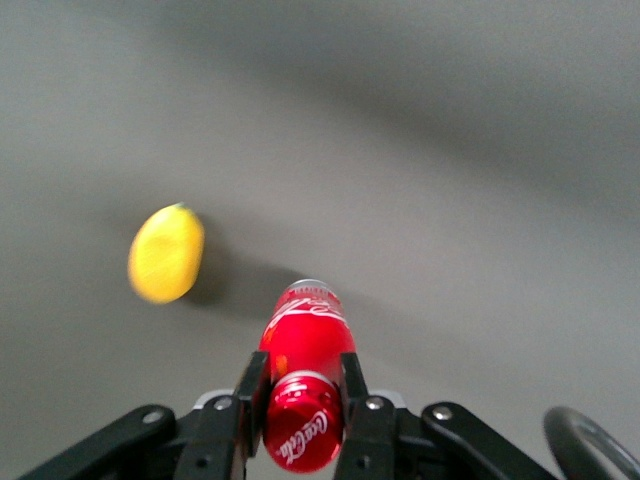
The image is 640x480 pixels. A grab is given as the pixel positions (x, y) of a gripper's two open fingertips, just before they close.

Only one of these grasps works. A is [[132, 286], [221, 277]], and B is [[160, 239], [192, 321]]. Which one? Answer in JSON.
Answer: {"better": "A", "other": "finger_hits_object"}

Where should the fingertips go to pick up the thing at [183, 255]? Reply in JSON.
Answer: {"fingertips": [[141, 214], [212, 282]]}

